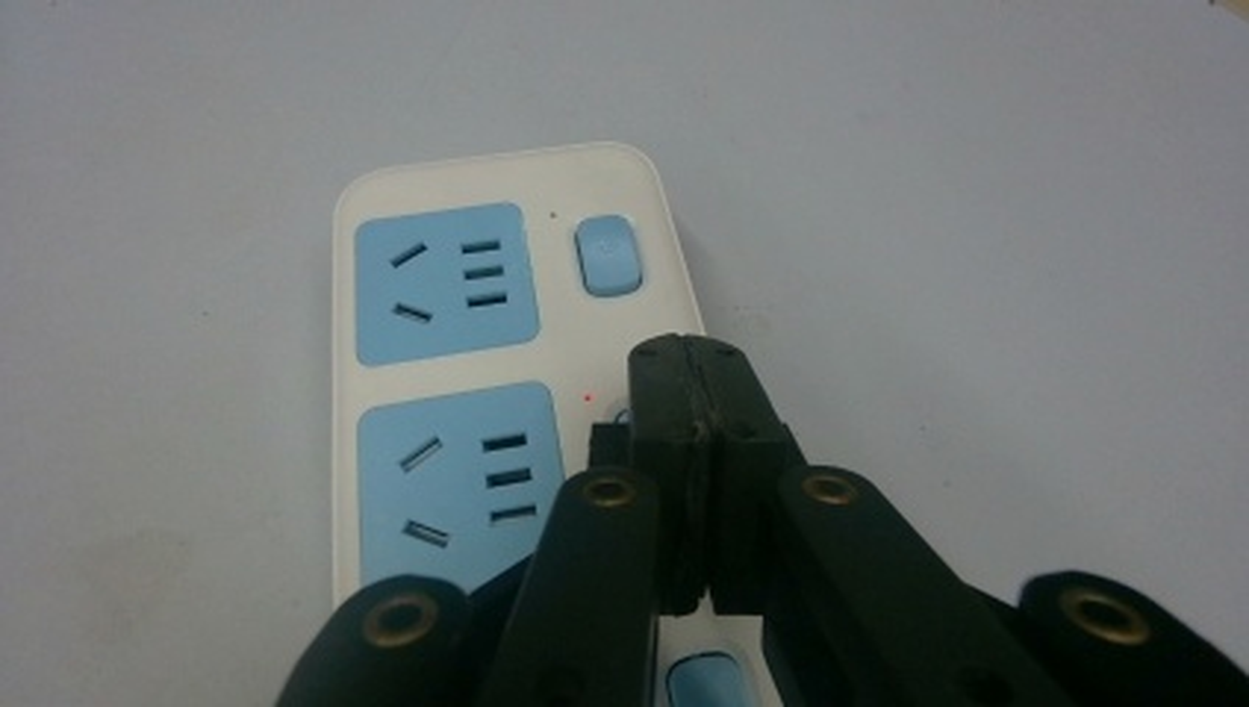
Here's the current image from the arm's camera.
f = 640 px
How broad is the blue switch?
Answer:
Looks like 1.2 cm.
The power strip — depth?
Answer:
Its depth is about 12.3 cm.
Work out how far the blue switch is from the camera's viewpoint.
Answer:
Somewhere near 12.7 cm.
